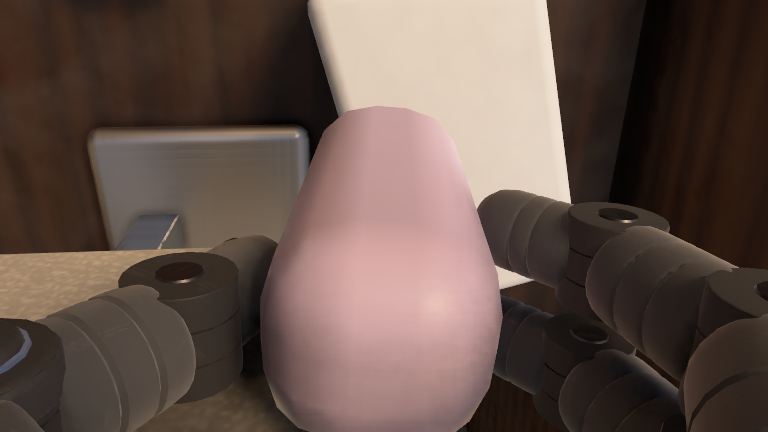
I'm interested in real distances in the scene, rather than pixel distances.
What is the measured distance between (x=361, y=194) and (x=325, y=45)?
0.19 meters

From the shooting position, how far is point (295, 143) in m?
0.42

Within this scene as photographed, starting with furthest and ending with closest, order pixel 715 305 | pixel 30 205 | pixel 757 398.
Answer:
pixel 30 205 > pixel 715 305 > pixel 757 398

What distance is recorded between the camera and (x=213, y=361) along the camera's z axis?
0.12 metres

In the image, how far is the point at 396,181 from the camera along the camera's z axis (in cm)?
12.7

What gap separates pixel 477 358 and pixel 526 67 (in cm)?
22.8

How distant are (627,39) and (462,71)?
7.95 inches

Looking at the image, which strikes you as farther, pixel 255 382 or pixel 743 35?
pixel 743 35

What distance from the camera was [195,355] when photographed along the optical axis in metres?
0.12

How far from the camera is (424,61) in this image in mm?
292

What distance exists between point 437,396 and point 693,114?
1.294 feet

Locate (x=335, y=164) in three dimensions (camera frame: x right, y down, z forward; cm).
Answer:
(-1.2, -1.3, 14.1)

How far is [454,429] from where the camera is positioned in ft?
0.37

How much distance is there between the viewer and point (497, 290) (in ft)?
0.37

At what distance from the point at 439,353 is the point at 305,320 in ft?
0.08

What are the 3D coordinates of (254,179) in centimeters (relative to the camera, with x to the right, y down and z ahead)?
(-9.7, -2.7, 42.4)

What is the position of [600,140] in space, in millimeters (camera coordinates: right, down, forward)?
(175, -61, 460)

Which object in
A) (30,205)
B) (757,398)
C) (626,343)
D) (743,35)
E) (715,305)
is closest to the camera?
(757,398)

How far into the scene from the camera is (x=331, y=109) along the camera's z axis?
42.9cm

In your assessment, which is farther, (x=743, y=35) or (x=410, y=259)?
(x=743, y=35)

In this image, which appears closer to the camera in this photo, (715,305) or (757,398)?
(757,398)

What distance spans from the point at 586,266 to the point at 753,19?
32.5 centimetres

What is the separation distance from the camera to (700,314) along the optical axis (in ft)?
0.31
